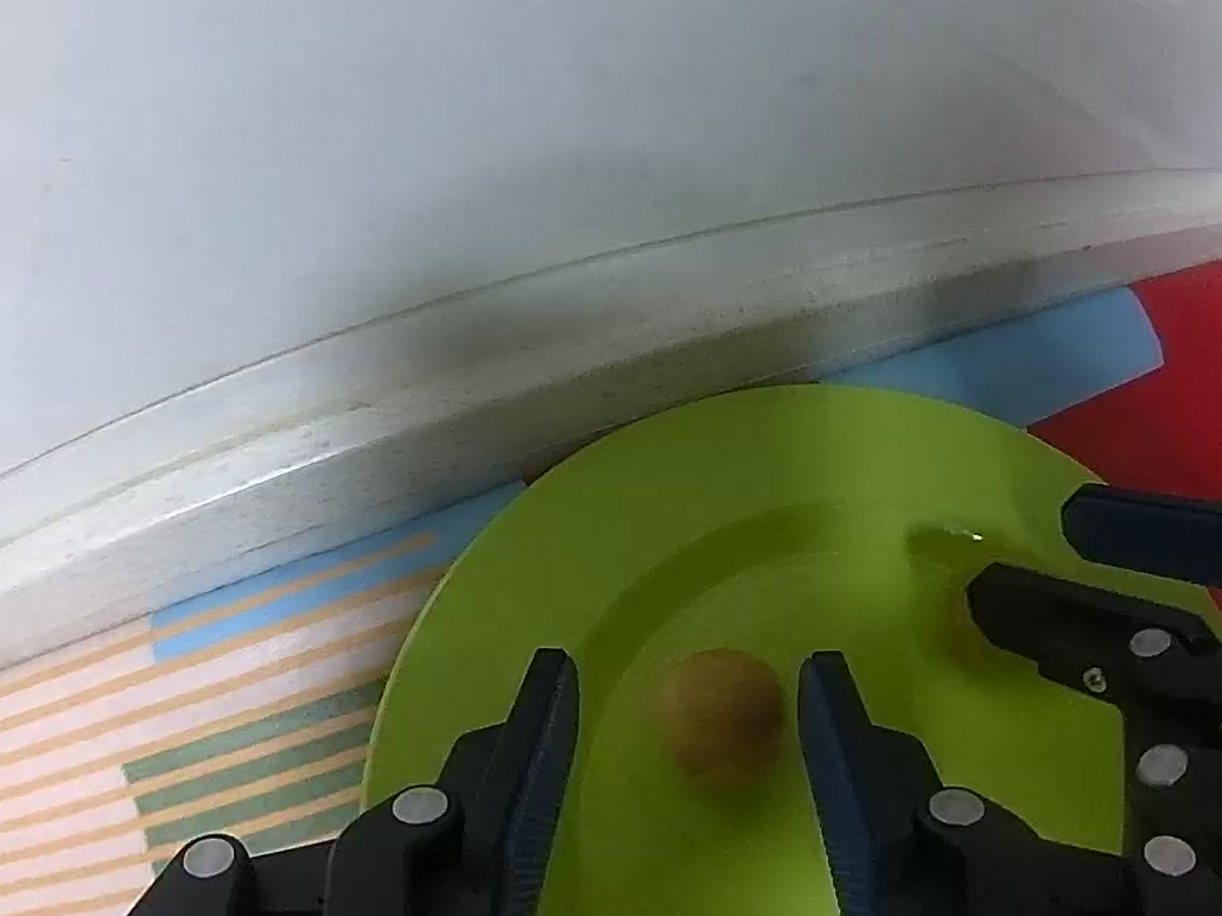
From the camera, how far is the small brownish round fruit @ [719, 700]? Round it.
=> 0.14 m.
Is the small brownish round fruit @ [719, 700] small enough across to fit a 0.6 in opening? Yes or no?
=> No.
